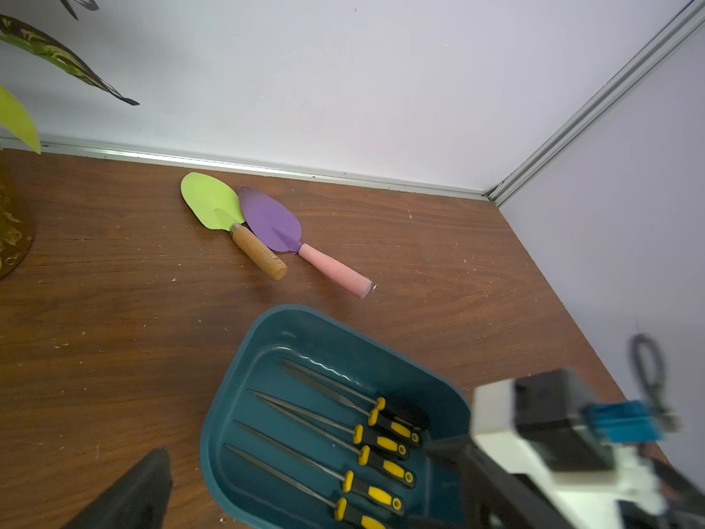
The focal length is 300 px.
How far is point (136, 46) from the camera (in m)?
0.31
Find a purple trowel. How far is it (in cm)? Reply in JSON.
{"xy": [274, 225], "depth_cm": 40.5}
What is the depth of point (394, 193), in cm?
57.0
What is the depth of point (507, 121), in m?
0.54
